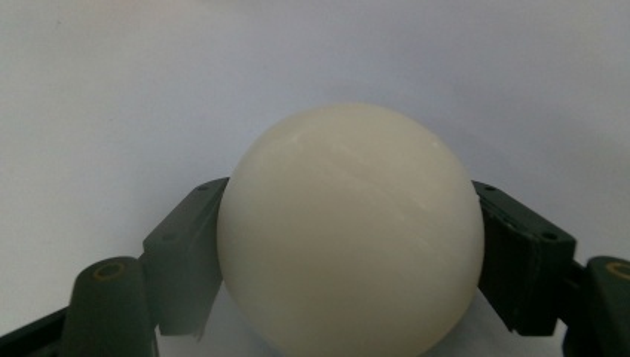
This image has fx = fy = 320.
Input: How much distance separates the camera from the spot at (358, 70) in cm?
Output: 12 centimetres
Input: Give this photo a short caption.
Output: Pale ball between gripper fingers
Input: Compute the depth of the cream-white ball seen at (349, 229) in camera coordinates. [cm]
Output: 7 centimetres
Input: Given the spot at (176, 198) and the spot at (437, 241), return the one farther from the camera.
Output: The spot at (176, 198)
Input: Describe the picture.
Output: A smooth, cream-white ball sits between two dark gripper fingers above a plain pale surface.
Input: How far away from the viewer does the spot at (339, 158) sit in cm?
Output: 7 centimetres
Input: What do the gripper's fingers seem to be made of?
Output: They seem to be made of dark plastic or metal.
